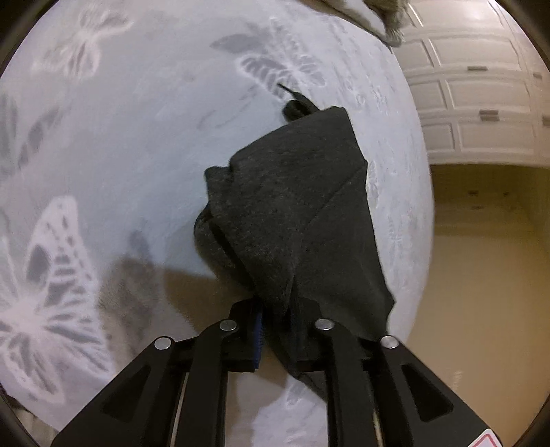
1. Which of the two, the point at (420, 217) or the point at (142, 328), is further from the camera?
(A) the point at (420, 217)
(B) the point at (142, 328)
(A)
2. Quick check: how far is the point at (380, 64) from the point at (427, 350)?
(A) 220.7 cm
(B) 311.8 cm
(A)
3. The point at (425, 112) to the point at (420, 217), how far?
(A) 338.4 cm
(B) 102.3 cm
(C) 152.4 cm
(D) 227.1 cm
(C)
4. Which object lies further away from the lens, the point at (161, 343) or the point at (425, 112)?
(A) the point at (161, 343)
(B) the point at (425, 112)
(B)
